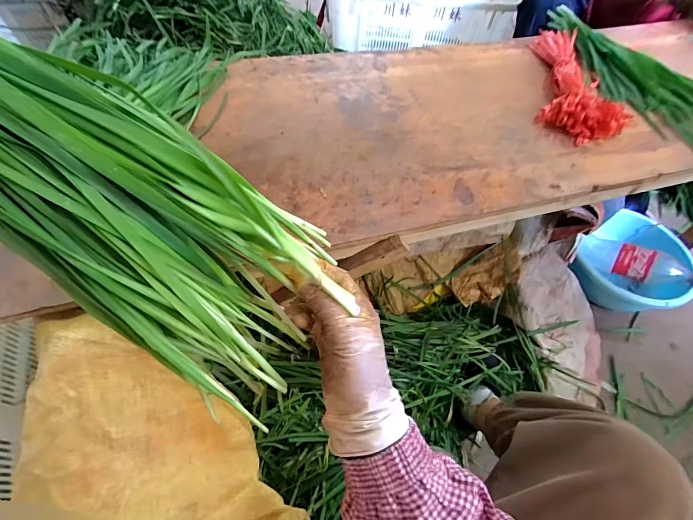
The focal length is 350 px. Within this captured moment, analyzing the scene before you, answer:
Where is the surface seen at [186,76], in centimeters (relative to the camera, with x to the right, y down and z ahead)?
(-25.8, -29.7, 55.9)

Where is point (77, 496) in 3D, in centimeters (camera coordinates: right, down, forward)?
(-22.1, 19.5, 28.4)

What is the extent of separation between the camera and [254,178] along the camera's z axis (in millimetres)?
472

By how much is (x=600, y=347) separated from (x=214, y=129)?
0.917 metres

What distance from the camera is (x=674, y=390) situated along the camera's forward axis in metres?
0.752

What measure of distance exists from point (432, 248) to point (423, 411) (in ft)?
1.074

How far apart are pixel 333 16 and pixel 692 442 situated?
145.1 cm

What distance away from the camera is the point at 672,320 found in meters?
0.798

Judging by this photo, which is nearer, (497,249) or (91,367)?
(91,367)

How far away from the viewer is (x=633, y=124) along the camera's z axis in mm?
541

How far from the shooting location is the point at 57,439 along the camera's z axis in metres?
0.306

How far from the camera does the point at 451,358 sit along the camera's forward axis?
736 millimetres

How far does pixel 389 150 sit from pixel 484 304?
1.653 ft

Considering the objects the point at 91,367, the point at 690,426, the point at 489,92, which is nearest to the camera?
the point at 91,367

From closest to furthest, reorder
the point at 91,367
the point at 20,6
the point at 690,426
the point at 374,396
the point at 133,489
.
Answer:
1. the point at 374,396
2. the point at 133,489
3. the point at 91,367
4. the point at 690,426
5. the point at 20,6

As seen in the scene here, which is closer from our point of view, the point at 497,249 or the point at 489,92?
the point at 489,92

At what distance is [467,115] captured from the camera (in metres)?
0.580

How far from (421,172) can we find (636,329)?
728 mm

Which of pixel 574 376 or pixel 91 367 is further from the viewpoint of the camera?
pixel 574 376

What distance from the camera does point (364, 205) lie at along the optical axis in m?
0.455

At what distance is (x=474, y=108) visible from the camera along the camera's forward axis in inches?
23.19

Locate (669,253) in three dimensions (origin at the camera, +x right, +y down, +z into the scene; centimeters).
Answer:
(75.8, -1.4, 81.2)

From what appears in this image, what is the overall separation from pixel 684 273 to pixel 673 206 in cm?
37.4
